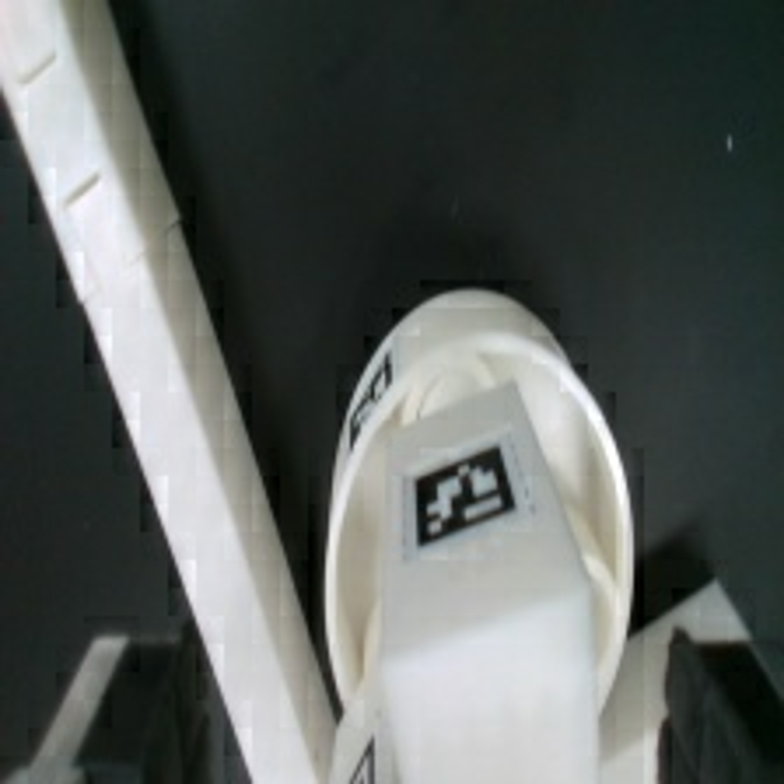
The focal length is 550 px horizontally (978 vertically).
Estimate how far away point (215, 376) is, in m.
0.18
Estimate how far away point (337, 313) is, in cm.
19.4
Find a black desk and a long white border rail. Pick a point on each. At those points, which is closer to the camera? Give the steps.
Black desk: pixel (631, 176), depth: about 18.9 cm
Long white border rail: pixel (159, 351), depth: about 16.3 cm
Comparison: 16.3 < 18.9
Closer to the camera: long white border rail
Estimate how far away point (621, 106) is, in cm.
18.5
